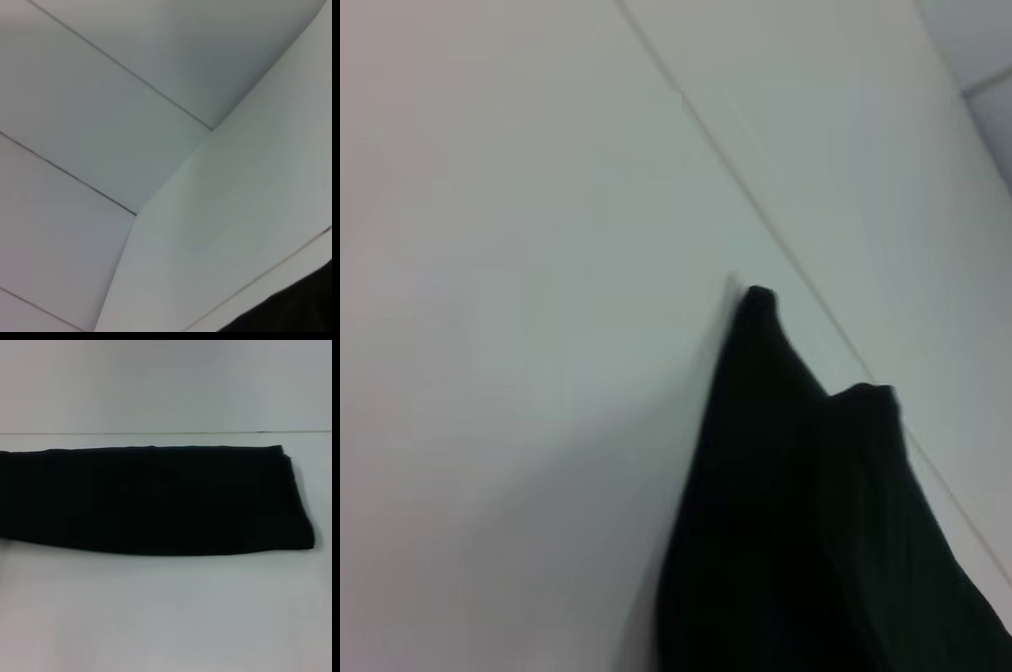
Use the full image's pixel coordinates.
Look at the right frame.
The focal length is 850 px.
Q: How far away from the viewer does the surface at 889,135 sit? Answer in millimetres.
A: about 604 mm
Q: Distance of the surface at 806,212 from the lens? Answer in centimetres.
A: about 42.0 cm
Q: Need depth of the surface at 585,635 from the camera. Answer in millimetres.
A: about 201 mm
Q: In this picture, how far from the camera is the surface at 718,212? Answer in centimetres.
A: about 34.2 cm
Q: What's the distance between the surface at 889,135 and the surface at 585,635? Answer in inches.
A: about 19.2 in
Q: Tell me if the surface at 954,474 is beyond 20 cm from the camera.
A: yep
